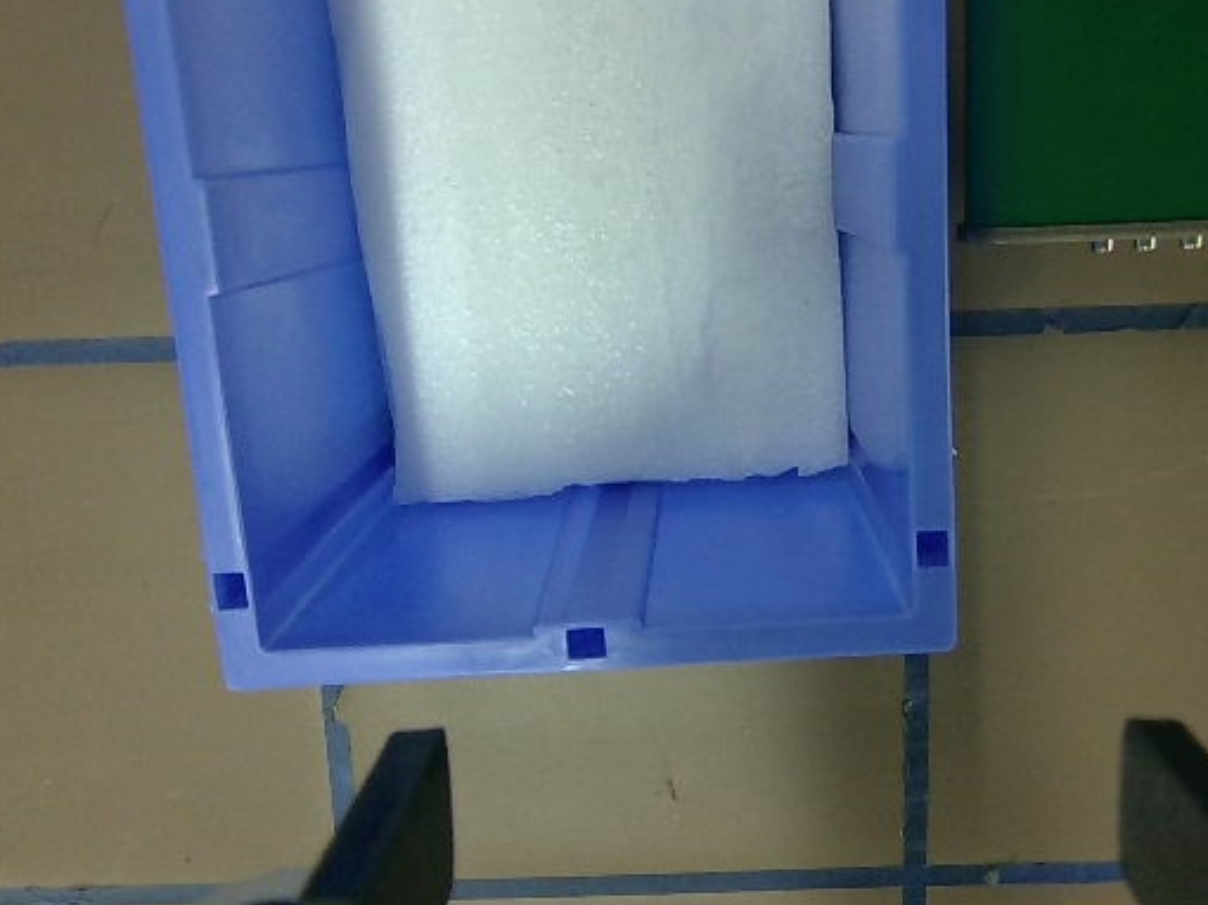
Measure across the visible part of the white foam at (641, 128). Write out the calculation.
True span ≈ 16.6 cm
Edge pixels: (351, 144), (829, 118)
Apparent span = sqrt((829 - 351)^2 + (144 - 118)^2) = 479 px
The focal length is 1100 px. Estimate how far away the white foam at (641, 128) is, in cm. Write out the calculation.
Depth = focal length * true span / apparent span = 1100 * 16.6 / 479 = 38.1 cm
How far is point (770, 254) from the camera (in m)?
0.392
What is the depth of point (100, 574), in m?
0.451
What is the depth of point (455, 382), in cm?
40.1
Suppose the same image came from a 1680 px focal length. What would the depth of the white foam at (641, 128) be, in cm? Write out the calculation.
Depth = focal length * true span / apparent span = 1680 * 16.6 / 479 = 58.2 cm
